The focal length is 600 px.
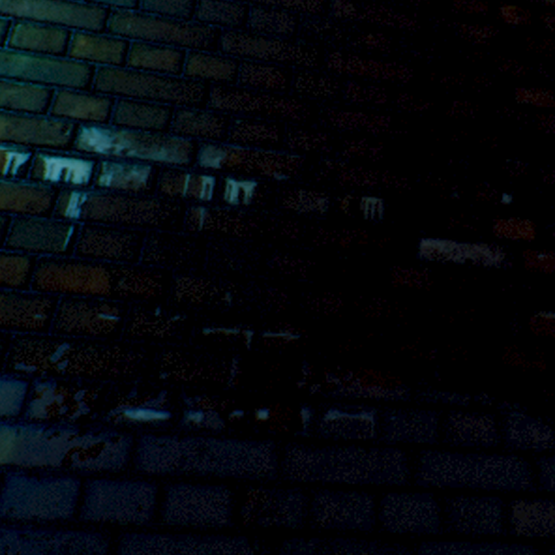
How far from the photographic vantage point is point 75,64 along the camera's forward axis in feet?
5.62

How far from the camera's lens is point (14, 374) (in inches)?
59.3

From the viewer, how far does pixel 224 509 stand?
56.9 inches

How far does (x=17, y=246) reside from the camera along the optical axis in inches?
62.5

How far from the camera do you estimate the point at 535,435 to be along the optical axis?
60.3 inches

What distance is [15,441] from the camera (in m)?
1.46

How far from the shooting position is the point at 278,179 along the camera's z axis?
168cm

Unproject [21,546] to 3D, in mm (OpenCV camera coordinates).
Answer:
(-477, 500, 1407)

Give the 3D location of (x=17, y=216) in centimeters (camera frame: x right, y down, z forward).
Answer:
(-62, -17, 161)

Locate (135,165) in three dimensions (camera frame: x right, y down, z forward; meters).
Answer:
(-0.36, -0.31, 1.66)

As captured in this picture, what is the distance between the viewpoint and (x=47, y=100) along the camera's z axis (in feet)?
5.54

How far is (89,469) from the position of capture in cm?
145

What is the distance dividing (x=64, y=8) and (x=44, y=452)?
3.83 ft

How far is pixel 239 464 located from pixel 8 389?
0.53 metres

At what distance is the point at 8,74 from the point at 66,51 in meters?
0.16
